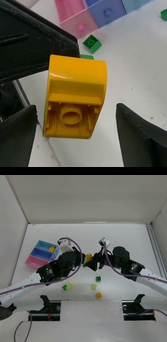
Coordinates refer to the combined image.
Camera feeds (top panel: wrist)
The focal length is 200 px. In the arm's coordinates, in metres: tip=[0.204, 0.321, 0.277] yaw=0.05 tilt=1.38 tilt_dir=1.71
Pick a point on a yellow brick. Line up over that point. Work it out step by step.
Yellow brick: pixel (74, 94)
Where the gripper would land: (138, 153)
Error right in the picture ≈ 0.018 m (measured in the arm's xy plane; from this camera angle, the point appears left of the landing spot)
Error up in the picture ≈ -0.008 m (measured in the arm's xy plane; from this camera angle, the point appears above the landing spot)
Picture right, in the arm's axes = (cos(yaw), sin(yaw)) = (cos(0.05), sin(0.05)) = (0.999, 0.050)
Picture up, in the arm's axes = (-sin(yaw), cos(yaw)) = (-0.050, 0.999)
Move = error right · picture right + error up · picture up = 0.018 · (0.999, 0.050) + (-0.008) · (-0.050, 0.999) = (0.018, -0.007) m
Goal = tip + move = (0.204, 0.321) + (0.018, -0.007) = (0.222, 0.314) m
Distance to move = √(0.018² + (-0.007)²) = 0.019 m
Already lined up (within 0.02 m)? 0.019 < 0.02, so yes
